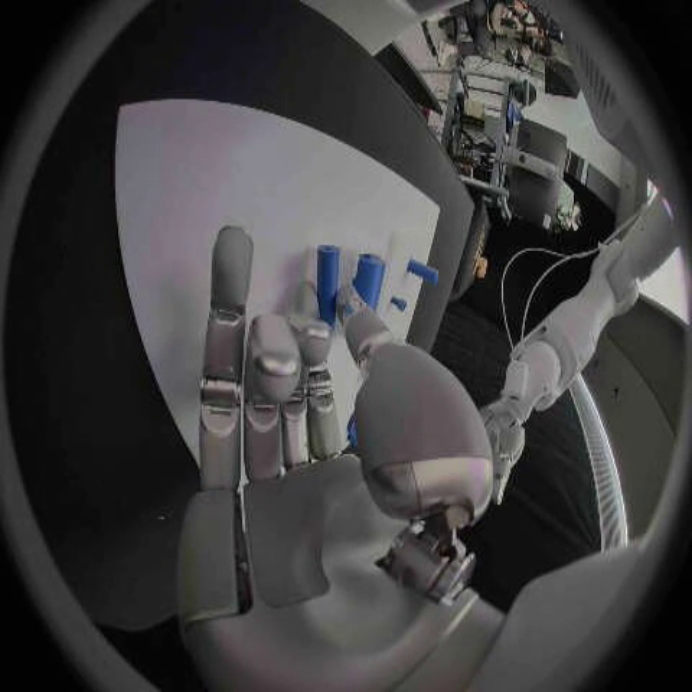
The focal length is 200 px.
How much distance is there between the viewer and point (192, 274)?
0.082 metres

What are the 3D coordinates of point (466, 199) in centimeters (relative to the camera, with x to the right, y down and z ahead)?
(34.8, -32.3, 41.2)

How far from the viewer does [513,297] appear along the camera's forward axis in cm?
228.5

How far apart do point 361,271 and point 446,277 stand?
471mm

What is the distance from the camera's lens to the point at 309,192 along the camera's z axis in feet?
0.369

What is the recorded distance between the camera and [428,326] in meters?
0.552

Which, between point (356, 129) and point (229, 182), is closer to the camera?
point (229, 182)

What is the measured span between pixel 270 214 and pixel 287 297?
5.0cm

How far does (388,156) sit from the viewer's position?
15.4 centimetres

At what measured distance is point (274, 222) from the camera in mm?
105

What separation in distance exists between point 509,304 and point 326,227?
3466 mm

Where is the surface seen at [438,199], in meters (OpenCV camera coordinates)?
(0.170, -0.202, 0.275)

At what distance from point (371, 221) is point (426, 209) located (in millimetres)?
141

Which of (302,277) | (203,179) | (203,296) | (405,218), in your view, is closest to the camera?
(203,179)

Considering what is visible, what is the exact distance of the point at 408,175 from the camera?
7.39 inches

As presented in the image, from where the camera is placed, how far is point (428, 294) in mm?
421

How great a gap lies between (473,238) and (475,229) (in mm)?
52

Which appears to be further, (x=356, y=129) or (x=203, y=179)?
(x=356, y=129)

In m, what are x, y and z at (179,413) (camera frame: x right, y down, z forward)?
(-0.109, 0.037, 0.100)

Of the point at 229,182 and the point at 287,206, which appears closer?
the point at 229,182

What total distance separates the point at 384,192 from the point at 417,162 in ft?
0.286

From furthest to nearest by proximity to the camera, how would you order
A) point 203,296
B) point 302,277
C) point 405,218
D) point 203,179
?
point 405,218
point 302,277
point 203,296
point 203,179

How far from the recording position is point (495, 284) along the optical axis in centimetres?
245.9
